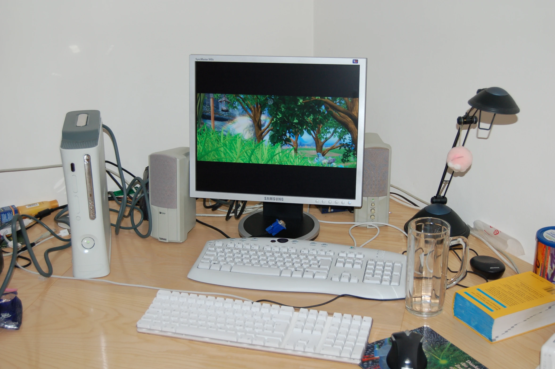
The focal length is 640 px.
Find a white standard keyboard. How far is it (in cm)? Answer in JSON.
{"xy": [258, 326], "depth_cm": 120.1}
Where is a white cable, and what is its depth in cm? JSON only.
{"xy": [138, 286], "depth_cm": 136.3}
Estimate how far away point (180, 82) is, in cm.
186.2
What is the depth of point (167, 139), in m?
1.903
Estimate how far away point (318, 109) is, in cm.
149.5
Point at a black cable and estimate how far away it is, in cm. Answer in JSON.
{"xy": [328, 301], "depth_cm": 130.2}
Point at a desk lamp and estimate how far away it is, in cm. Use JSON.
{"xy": [470, 118], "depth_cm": 146.7}
